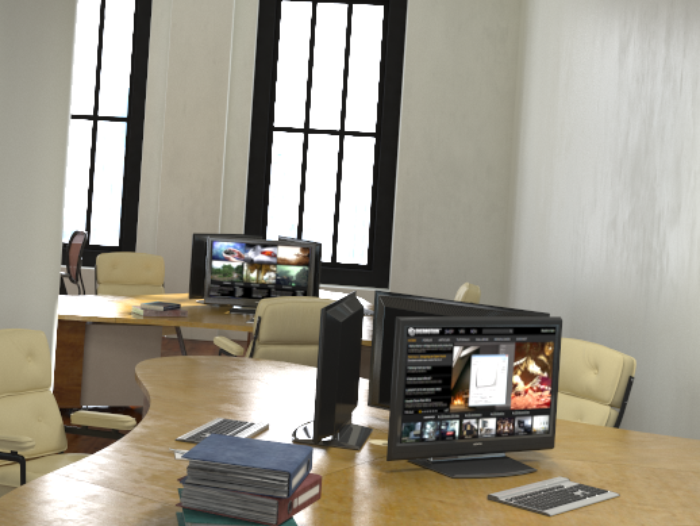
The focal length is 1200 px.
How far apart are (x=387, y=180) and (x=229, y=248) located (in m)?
4.43

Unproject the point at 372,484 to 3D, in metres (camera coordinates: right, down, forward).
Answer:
(0.07, 0.75, 4.18)

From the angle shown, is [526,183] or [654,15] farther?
[526,183]

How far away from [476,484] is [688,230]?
304cm

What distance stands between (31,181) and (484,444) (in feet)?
9.60

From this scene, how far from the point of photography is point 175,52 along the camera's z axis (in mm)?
12488

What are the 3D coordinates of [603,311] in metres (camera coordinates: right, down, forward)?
(1.72, 0.32, 8.66)

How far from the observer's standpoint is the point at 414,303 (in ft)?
17.2

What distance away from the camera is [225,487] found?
10.9 feet

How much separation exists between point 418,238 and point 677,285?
6.04 metres

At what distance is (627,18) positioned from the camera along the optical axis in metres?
8.38

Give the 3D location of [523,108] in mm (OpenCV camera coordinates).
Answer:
(1714, -1554, 12292)

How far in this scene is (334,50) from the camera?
20460 mm

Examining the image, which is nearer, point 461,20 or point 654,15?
point 654,15

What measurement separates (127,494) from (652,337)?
4463 millimetres

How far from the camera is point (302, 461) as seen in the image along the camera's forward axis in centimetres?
345

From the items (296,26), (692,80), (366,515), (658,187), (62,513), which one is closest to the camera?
(62,513)

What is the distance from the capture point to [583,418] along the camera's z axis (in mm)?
6275

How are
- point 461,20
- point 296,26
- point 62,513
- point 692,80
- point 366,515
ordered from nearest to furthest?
point 62,513 < point 366,515 < point 692,80 < point 461,20 < point 296,26

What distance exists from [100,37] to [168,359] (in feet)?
24.3

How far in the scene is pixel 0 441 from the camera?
15.0 feet

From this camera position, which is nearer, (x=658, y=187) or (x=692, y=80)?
(x=692, y=80)

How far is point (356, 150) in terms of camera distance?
2074cm
